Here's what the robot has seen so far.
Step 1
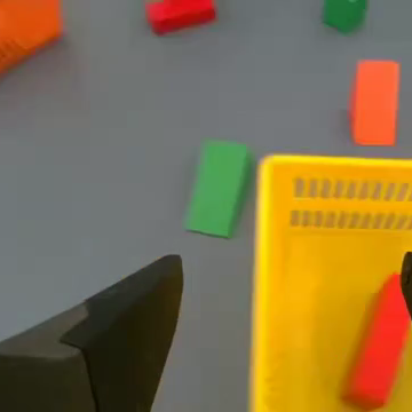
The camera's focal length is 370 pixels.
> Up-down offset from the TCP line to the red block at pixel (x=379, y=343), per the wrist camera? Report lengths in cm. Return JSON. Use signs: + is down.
{"down_cm": 6.6}
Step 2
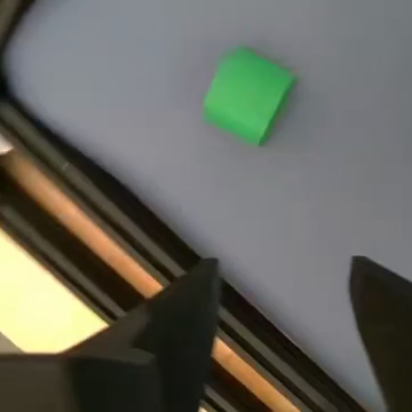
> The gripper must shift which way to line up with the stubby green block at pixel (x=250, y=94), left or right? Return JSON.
{"result": "left"}
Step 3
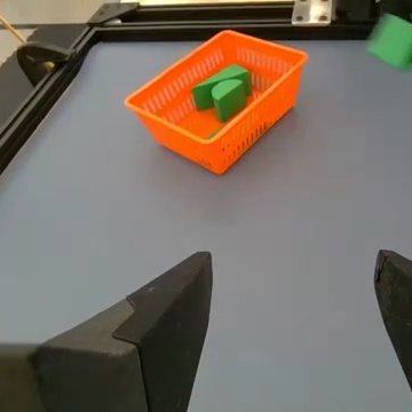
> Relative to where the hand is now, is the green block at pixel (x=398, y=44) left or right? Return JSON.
{"result": "right"}
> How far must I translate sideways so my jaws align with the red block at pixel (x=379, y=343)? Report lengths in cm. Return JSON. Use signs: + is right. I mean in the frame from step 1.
{"right_cm": 4.8}
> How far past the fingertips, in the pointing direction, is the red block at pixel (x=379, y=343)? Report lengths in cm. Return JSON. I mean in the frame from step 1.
{"result_cm": 5.0}
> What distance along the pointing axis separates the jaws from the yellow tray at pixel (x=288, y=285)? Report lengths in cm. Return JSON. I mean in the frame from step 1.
{"result_cm": 8.8}
